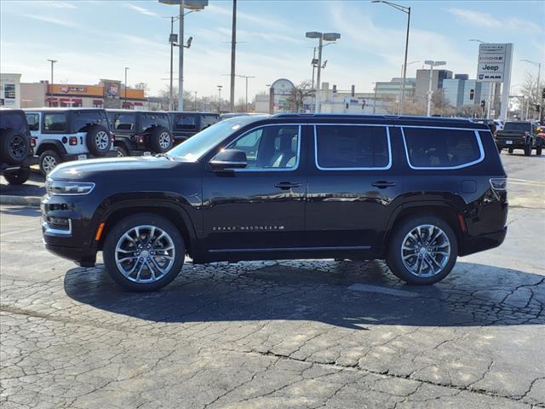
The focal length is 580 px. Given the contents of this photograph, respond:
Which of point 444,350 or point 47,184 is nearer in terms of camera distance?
point 444,350

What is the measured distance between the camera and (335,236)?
20.3 ft

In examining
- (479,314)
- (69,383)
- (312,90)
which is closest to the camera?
(69,383)

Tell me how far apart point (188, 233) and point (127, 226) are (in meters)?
0.63

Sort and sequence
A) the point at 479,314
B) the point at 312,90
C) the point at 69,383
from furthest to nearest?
1. the point at 312,90
2. the point at 479,314
3. the point at 69,383

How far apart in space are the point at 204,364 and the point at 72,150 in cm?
1330

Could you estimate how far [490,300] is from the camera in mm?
5973

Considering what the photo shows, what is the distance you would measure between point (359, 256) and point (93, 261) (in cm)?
284

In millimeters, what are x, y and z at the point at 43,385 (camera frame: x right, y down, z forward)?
(-1573, 1245, 3961)

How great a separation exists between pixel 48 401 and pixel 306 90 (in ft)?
244

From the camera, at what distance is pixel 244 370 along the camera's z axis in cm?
419

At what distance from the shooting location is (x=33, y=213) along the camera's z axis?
1162 cm

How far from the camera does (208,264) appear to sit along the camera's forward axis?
7.31m

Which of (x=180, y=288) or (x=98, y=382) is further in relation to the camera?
(x=180, y=288)

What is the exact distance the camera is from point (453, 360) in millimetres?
4375

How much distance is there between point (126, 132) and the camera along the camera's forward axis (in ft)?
63.4

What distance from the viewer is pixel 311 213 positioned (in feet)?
19.9

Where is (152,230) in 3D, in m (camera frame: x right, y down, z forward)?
(-1.24, 0.27, 5.91)

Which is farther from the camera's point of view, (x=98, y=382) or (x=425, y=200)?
(x=425, y=200)

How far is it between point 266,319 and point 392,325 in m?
1.12

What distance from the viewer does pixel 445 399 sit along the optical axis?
3.76 metres

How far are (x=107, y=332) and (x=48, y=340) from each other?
0.47 m

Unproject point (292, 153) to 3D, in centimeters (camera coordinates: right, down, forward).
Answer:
(21, -54, 614)
